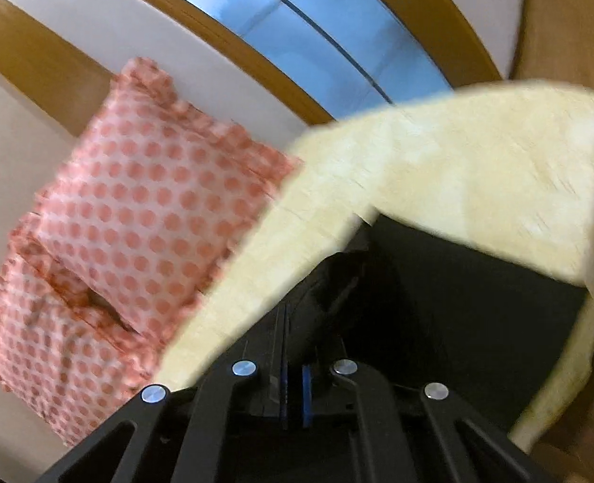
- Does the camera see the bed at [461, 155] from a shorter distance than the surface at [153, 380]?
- Yes.
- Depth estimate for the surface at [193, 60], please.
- ~54.0cm.
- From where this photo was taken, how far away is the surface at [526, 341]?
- ~9.1cm.
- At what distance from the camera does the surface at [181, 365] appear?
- ~37.0cm.
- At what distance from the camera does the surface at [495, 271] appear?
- ~12.2cm.
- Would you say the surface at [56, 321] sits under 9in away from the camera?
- No.
